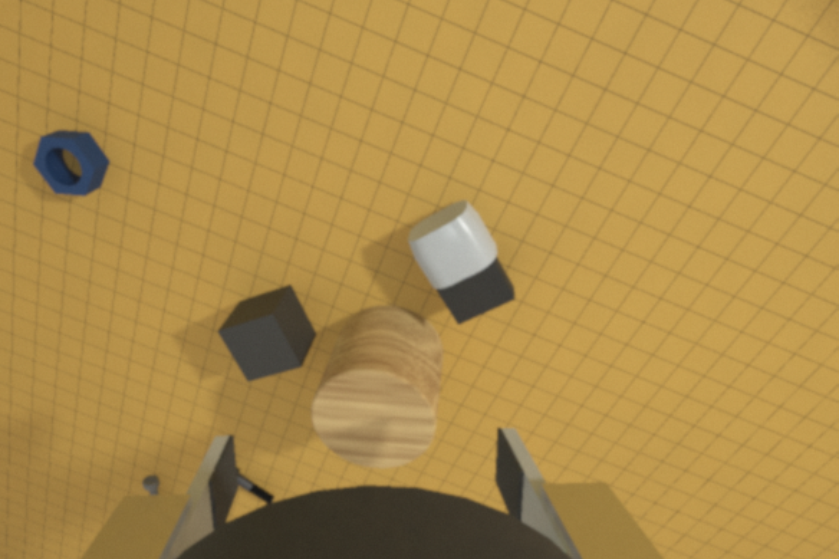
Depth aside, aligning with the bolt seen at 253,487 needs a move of 5 centimeters left and 7 centimeters down.
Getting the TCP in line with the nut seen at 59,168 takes 11 centimeters left and 7 centimeters up.
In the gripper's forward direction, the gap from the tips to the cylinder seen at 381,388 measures 4 centimeters.
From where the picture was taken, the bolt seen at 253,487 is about 27 centimeters away.
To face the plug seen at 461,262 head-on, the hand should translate 3 centimeters right and 4 centimeters up.
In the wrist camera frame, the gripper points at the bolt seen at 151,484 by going down.
